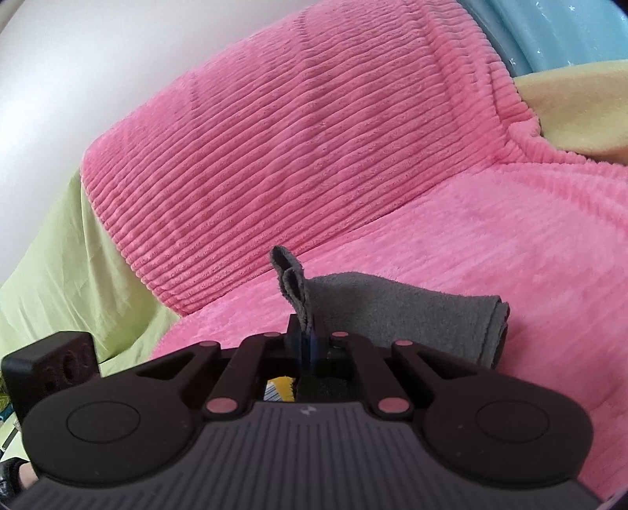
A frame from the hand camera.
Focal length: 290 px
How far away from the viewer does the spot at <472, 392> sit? about 0.057 m
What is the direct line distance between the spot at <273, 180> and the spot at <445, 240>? about 0.267 m
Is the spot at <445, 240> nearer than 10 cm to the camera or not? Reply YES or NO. NO
